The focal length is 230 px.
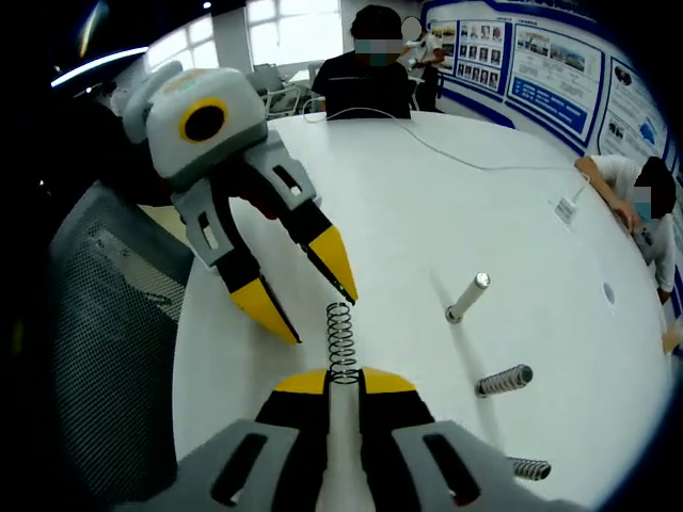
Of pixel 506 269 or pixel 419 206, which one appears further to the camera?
pixel 419 206

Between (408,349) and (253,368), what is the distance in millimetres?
124

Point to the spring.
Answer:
(339, 339)

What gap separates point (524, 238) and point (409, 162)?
0.218 metres

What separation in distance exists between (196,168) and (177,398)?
0.623ft

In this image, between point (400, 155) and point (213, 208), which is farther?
point (400, 155)

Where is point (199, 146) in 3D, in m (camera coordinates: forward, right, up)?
(0.084, -0.073, 0.058)

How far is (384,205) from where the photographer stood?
0.268 m

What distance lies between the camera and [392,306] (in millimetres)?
187

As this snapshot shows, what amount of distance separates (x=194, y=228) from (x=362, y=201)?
204 millimetres

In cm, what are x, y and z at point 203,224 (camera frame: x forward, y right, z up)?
(11.9, -8.9, 2.4)

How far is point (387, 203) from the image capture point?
27.0cm

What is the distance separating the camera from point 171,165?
0.079m

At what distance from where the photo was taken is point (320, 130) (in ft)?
1.462

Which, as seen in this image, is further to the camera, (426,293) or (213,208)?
(426,293)

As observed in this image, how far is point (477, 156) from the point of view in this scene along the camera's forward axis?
37.2 centimetres

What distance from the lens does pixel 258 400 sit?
13.9cm

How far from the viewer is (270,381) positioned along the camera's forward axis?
0.150 meters
